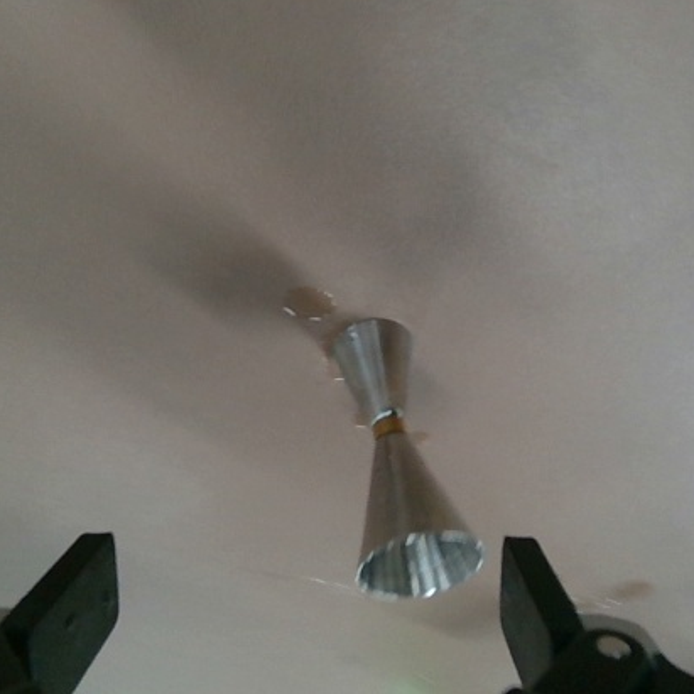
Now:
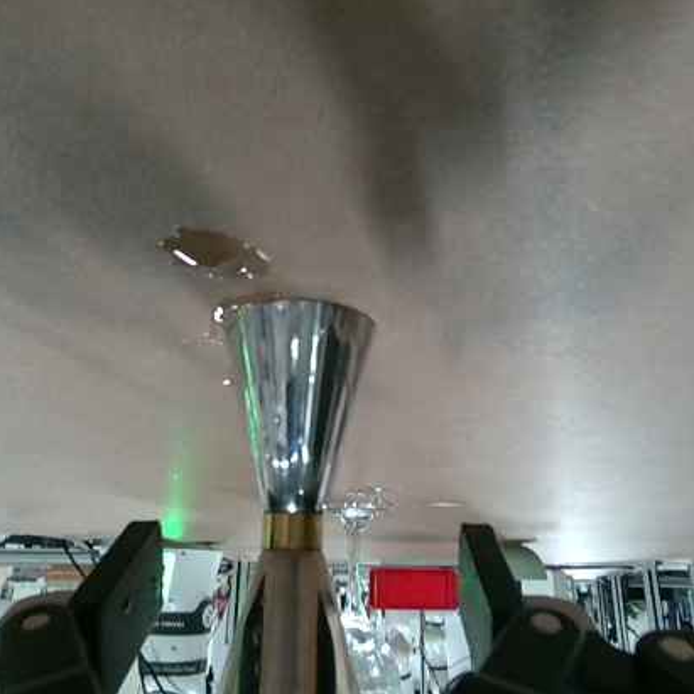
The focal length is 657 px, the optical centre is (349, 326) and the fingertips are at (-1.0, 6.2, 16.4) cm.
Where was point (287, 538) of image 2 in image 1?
[379, 431]
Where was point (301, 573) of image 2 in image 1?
[393, 451]
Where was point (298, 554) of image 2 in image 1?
[387, 437]
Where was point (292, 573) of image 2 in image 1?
[392, 450]
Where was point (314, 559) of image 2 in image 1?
[404, 445]
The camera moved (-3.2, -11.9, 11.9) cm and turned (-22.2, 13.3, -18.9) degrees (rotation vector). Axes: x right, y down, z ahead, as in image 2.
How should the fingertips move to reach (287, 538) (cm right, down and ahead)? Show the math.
Match in image 1: (379, 431)
Lens distortion: small
Corrected for the turn = (379, 431) rotated by (22.2, -13.3, 18.9) degrees = (231, 154)
Parallax in y = 154 - 538 = -384 px
Pixels from centre = 154 - 326 = -172 px
Depth = (focal length * move down - pixels from centre * move ahead) / parallax = (657 * (-11.9) - (-172) * 11.9) / (-384) = (-7818.3 - (-2046.8)) / (-384) = -5771.5 / (-384) = 15.0 cm
Right of the camera = (x - centre x) * depth / focal length = (287 - 349) * 15.0 / 657 = -1.4 cm
Down from the camera = (y - centre y) * depth / focal length = (538 - 326) * 15.0 / 657 = 4.8 cm
From the fingertips = (right, down, depth) - fingertips = (-1.4, 4.8, 15.0) - (-1.0, 6.2, 16.4) = (-0.4, -1.4, -1.4) cm
Would closing now pinch that exact spot? maybe
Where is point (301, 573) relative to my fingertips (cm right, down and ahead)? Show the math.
Match in image 1: (393, 451)
Lens distortion: small
Corrected for the turn = (393, 451) rotated by (22.2, -13.3, 18.9) degrees = (239, 178)
Parallax in y = 178 - 573 = -395 px
Pixels from centre = 178 - 326 = -148 px
Depth = (focal length * move down - pixels from centre * move ahead) / parallax = (657 * (-11.9) - (-148) * 11.9) / (-395) = (-7818.3 - (-1761.2)) / (-395) = -6057.1 / (-395) = 15.3 cm
Right of the camera = (x - centre x) * depth / focal length = (301 - 349) * 15.3 / 657 = -1.1 cm
Down from the camera = (y - centre y) * depth / focal length = (573 - 326) * 15.3 / 657 = 5.8 cm
From the fingertips = (right, down, depth) - fingertips = (-1.1, 5.8, 15.3) - (-1.0, 6.2, 16.4) = (-0.1, -0.4, -1.1) cm
Would closing now pinch that exact spot? yes
